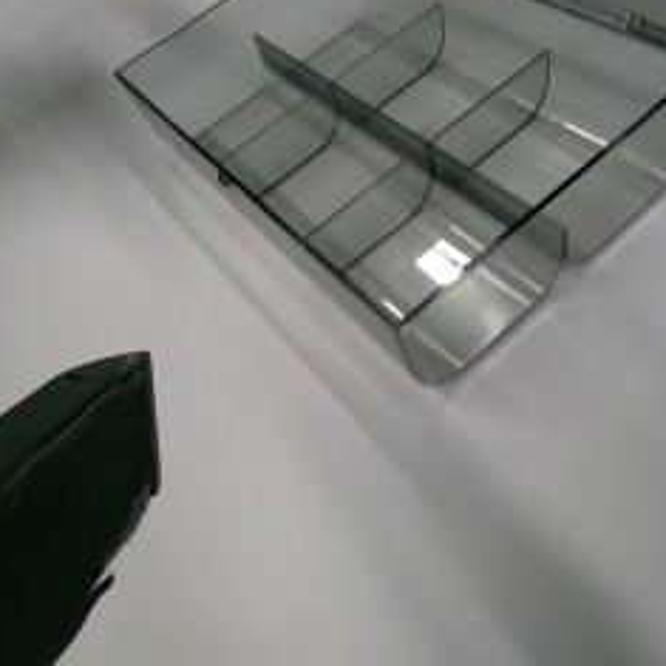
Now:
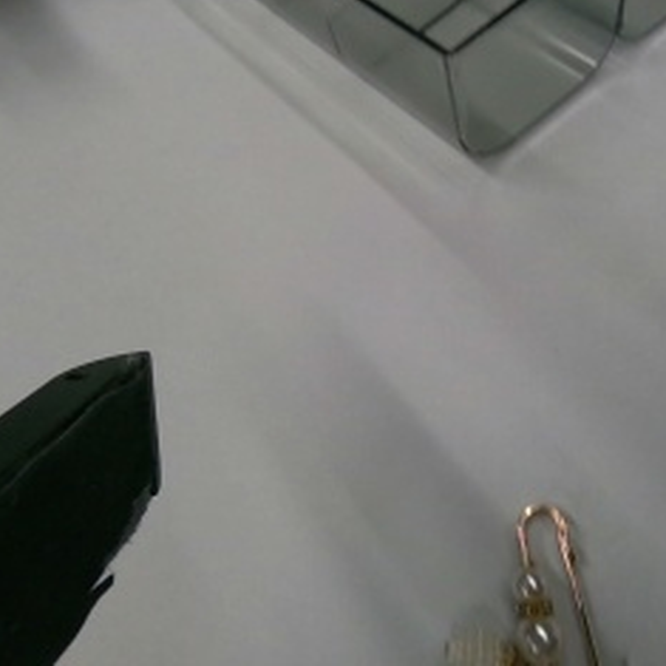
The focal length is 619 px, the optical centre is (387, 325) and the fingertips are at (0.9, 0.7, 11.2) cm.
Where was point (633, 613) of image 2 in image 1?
out of view
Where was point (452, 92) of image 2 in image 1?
[404, 351]
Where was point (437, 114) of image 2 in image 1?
[395, 354]
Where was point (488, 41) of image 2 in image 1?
[437, 304]
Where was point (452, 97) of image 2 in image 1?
[405, 354]
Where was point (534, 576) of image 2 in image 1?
out of view
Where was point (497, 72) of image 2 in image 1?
[446, 322]
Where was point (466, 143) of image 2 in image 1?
[421, 377]
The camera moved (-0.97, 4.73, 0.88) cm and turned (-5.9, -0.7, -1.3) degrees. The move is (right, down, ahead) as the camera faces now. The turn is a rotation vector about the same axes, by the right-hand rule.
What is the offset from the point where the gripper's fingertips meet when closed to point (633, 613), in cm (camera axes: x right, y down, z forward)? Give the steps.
Same point in image 1: out of view, so can't triangulate
Depth by eye ≈ 12.4 cm
Right of the camera = (x - centre x) * depth / focal length = (633 - 387) * 12.4 / 619 = 4.9 cm
Down from the camera = (y - centre y) * depth / focal length = (613 - 325) * 12.4 / 619 = 5.8 cm
Offset = (right, down, depth) - fingertips = (4.9, 5.8, 12.4) - (0.9, 0.7, 11.2) = (4.0, 5.1, 1.2) cm
Between the fingers? no
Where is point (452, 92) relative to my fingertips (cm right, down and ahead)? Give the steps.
Same point in image 1: (404, 351)
Lens distortion: small
Corrected for the turn = (404, 351) rotated by (5.9, 0.7, 1.3) degrees = (412, 288)
Parallax in y = 288 - 92 = 196 px
Pixels from centre = 288 - 325 = -37 px
Depth = (focal length * move down - pixels from centre * move ahead) / parallax = (619 * 4.73 - (-37) * 0.88) / 196 = (2927.87 - (-32.56)) / 196 = 2960.43 / 196 = 15.1 cm
Right of the camera = (x - centre x) * depth / focal length = (452 - 387) * 15.1 / 619 = 1.6 cm
Down from the camera = (y - centre y) * depth / focal length = (92 - 325) * 15.1 / 619 = -5.7 cm
Offset = (right, down, depth) - fingertips = (1.6, -5.7, 15.1) - (0.9, 0.7, 11.2) = (0.7, -6.4, 3.9) cm
Between the fingers? no
